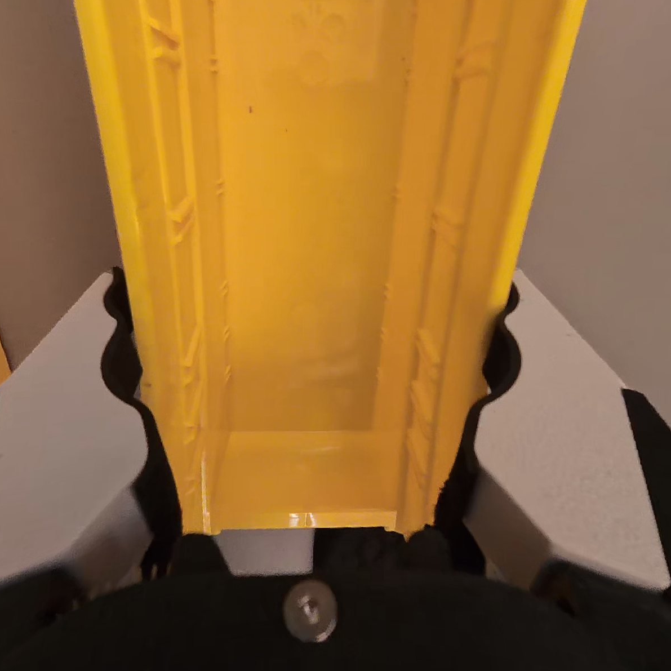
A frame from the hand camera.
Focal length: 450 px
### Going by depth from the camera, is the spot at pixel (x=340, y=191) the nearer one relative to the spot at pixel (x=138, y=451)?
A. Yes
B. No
B.

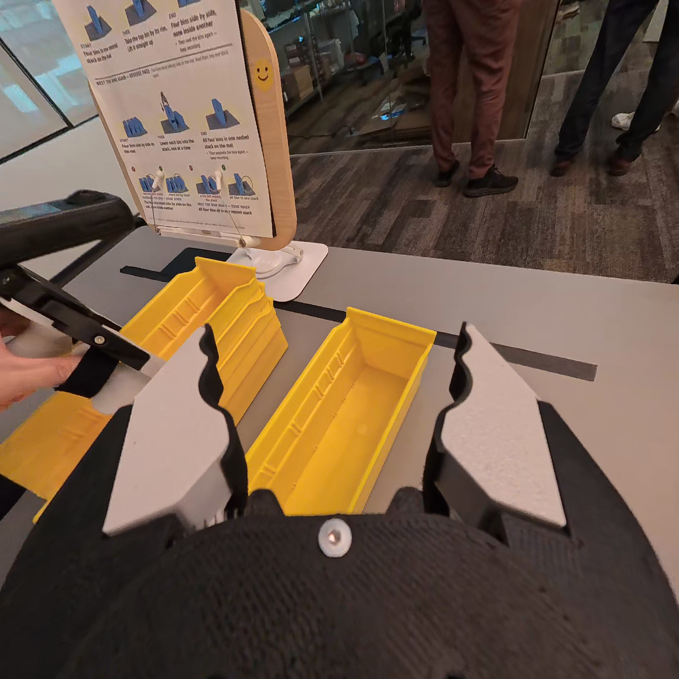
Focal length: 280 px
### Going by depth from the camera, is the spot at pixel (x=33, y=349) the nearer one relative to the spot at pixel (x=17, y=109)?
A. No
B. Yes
B.

